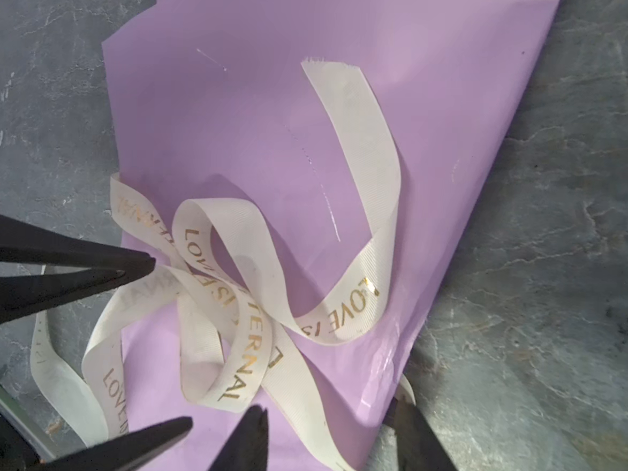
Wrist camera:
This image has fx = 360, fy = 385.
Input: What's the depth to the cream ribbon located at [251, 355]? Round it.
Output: approximately 18 cm
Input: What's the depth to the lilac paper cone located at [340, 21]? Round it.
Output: approximately 17 cm
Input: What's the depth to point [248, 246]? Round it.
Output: approximately 19 cm
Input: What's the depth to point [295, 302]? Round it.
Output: approximately 19 cm
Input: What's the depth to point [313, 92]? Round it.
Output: approximately 19 cm
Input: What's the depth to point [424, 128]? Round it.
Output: approximately 16 cm
